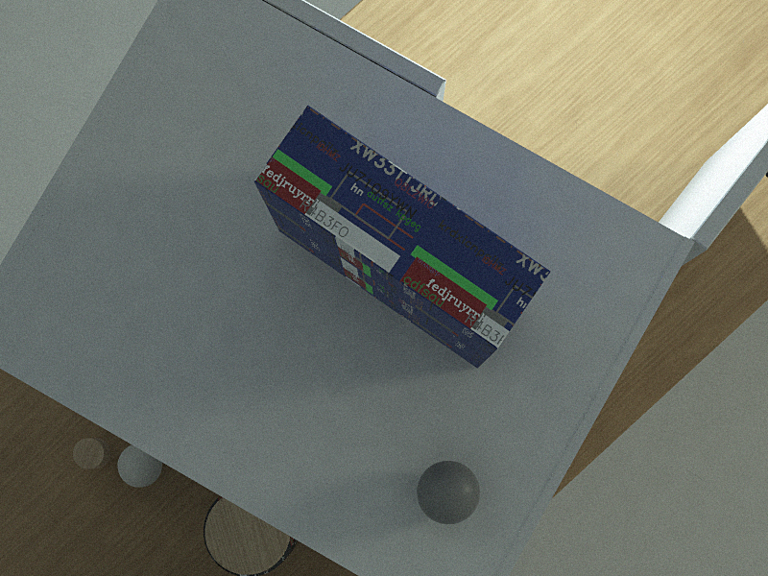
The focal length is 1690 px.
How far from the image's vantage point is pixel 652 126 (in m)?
1.79

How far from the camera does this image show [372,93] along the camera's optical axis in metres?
1.18

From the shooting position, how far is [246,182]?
3.865ft

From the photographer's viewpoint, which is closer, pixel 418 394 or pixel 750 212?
pixel 418 394

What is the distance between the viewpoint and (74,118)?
272.3cm

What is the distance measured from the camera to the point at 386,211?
3.126ft

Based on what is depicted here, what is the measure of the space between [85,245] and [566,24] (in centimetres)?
78.5

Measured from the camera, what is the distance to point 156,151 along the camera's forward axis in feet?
3.87

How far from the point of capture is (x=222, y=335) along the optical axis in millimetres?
1168

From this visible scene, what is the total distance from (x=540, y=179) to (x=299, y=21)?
203 millimetres

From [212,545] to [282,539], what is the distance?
0.07 m

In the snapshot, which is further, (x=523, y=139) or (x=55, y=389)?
(x=523, y=139)

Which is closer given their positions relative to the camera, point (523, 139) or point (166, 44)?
point (166, 44)

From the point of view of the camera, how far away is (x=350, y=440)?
116.0cm

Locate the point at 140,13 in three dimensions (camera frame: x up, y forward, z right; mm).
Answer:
(445, 2739, -395)

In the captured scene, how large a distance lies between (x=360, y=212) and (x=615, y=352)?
0.944 feet

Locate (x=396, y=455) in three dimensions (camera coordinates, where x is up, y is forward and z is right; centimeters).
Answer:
(-11.5, 115.9, 0.8)
